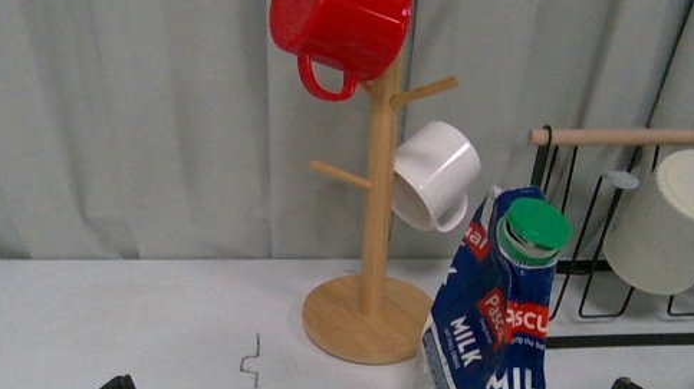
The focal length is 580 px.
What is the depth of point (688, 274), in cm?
45.9
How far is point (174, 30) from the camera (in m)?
0.476
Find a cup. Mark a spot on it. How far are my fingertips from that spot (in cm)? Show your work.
Where the fingertips would meet: pixel (359, 383), depth ≈ 10.2 cm
Cup: pixel (438, 165), depth ≈ 46.6 cm
Forward = object depth − fingertip depth = 46.6 − 10.2 = 36.4 cm
Right of the fingertips ≈ 9.7 cm
Down from the fingertips ≈ -10.0 cm
Total distance = √(forward² + right² + down²) = √(36.4² + 9.7² + (-10.0)²) = 39.0 cm
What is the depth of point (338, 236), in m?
0.617
